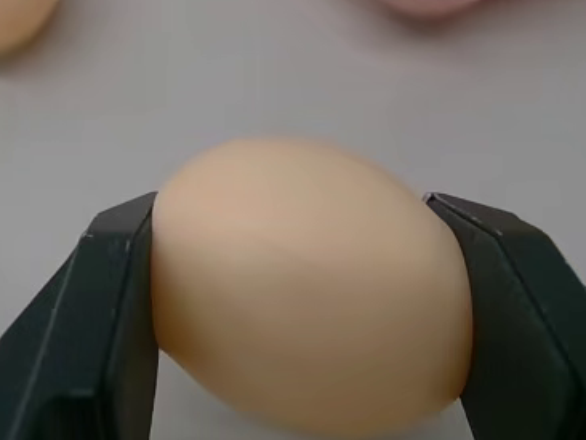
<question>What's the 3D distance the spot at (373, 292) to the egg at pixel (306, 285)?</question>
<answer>around 0.8 centimeters</answer>
